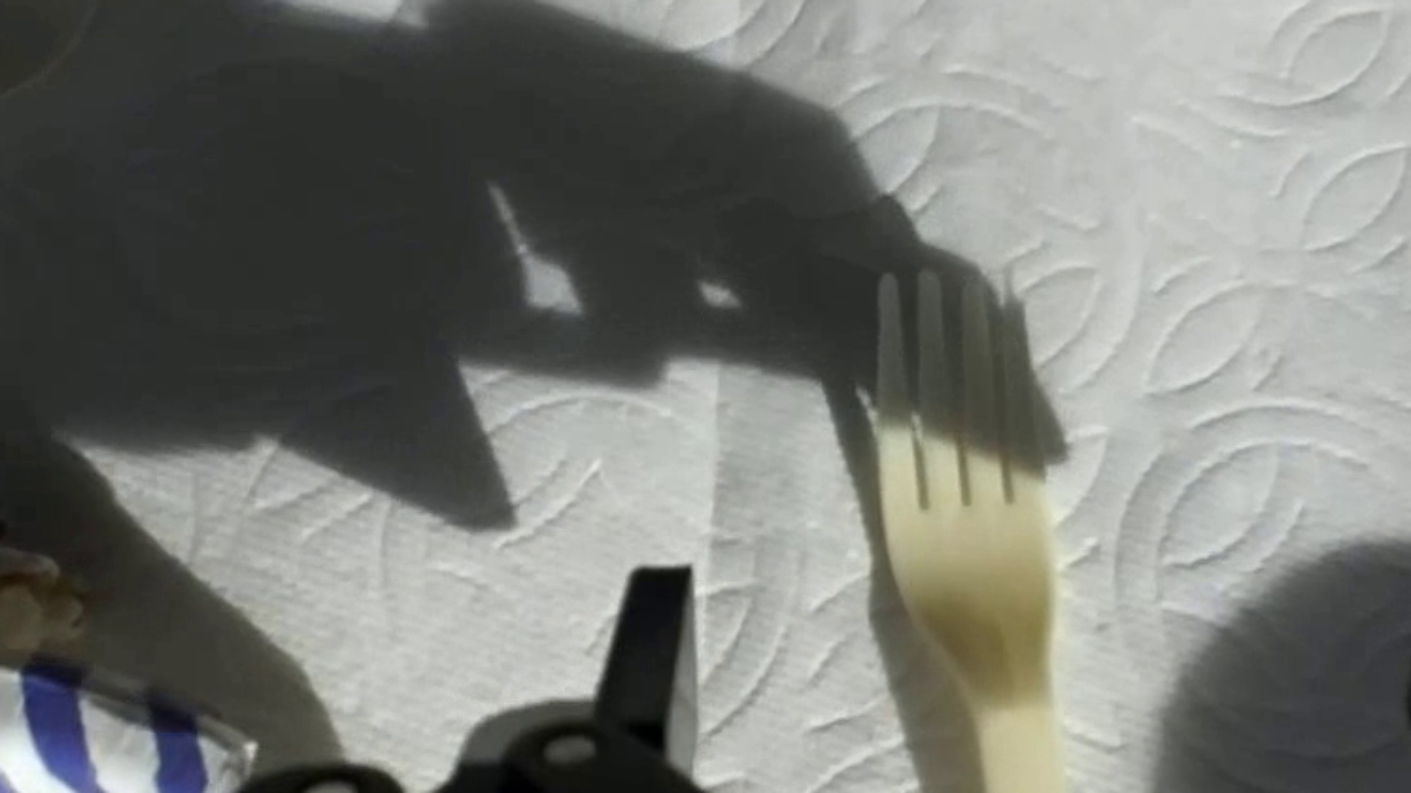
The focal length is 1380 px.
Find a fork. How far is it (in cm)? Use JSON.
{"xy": [954, 433], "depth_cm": 20.1}
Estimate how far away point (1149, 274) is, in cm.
21.2
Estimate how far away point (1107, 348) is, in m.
0.208
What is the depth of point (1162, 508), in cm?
20.1
